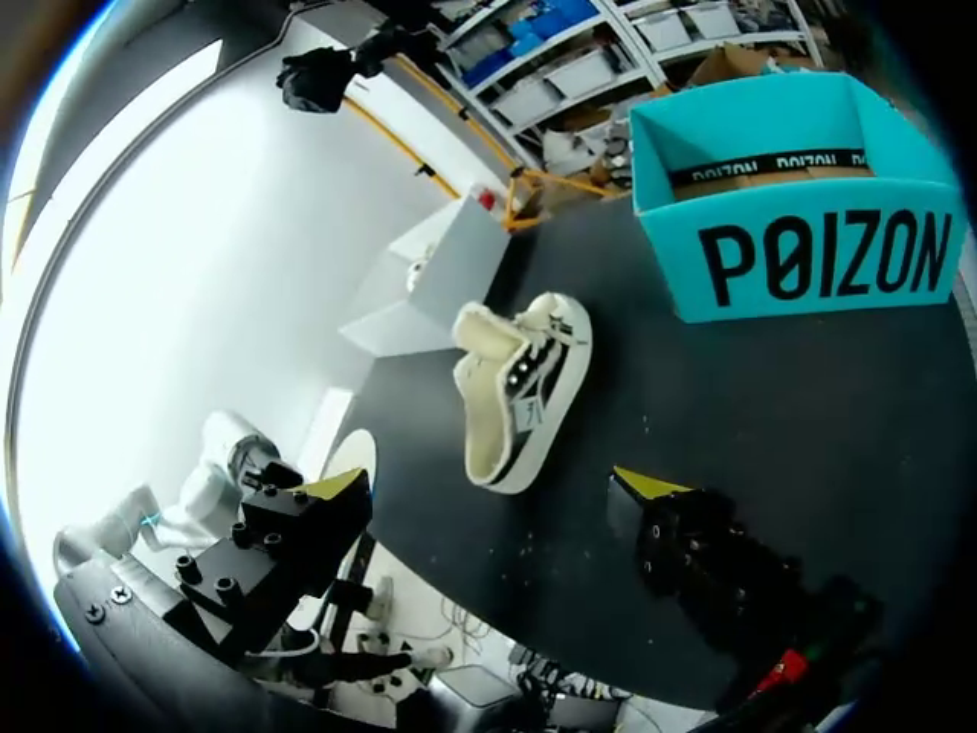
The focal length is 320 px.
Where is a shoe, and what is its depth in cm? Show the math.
Pixel: (521, 373)
Edges: (522, 313), (522, 489)
Apparent span = 489 - 313 = 176 px
Real span ≈ 19.8 cm
Depth = focal length × real span / apparent span = 320 × 19.8 / 176 = 36.0 cm
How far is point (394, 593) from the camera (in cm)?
134.0
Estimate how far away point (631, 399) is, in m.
0.319
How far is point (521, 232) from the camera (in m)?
0.666
